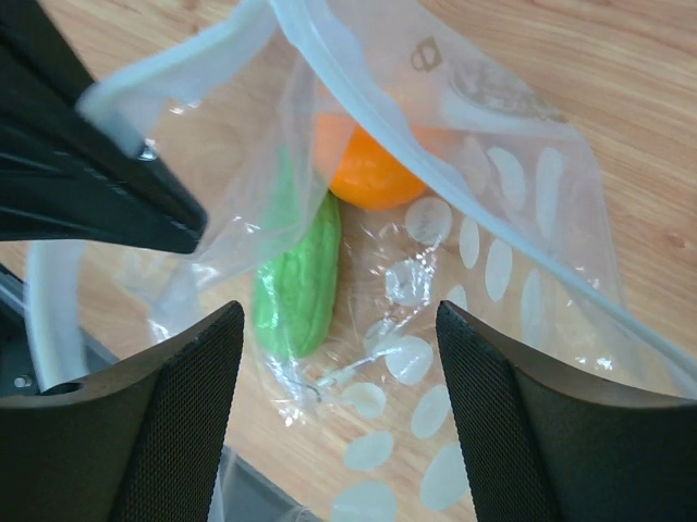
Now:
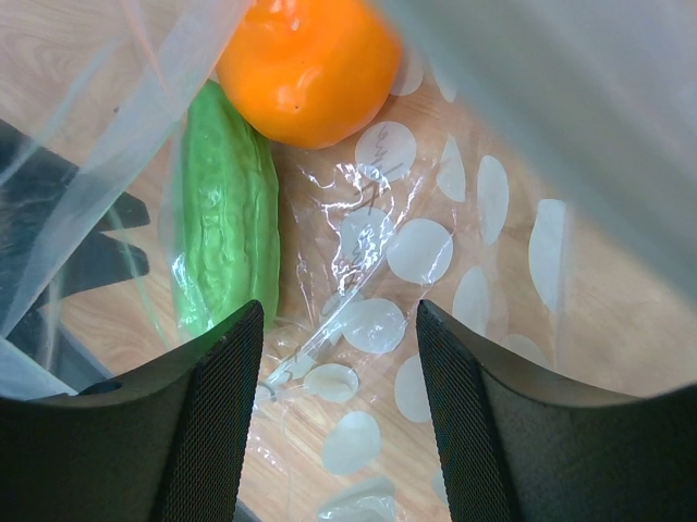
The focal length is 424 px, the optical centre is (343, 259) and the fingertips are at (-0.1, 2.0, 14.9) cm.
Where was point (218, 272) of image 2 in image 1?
[292, 292]
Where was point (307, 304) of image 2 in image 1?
[355, 328]
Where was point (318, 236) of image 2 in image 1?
[369, 278]
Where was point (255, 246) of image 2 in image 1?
[322, 277]
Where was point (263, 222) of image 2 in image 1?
[329, 259]
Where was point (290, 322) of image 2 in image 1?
[339, 340]
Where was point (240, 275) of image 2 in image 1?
[308, 298]
